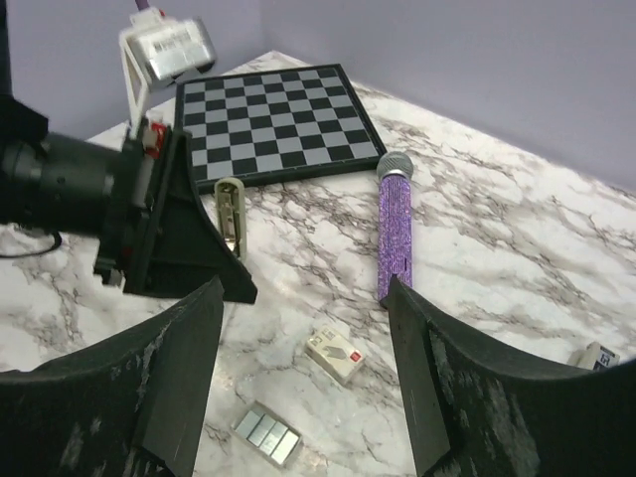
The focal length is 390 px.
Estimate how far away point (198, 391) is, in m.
0.118
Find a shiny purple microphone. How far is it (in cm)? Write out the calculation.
Location: (394, 166)
Edge pixels: (379, 229), (410, 229)
Span in the image = 410 - 379 = 31 px
Physical span ≈ 3.8 cm
Distance from the camera = focal length × physical span / span in the image = 390 × 3.8 / 31 = 47.8 cm
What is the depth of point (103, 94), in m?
0.660
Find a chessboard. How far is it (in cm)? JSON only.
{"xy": [285, 124], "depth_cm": 63.1}
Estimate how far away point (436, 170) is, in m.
0.588
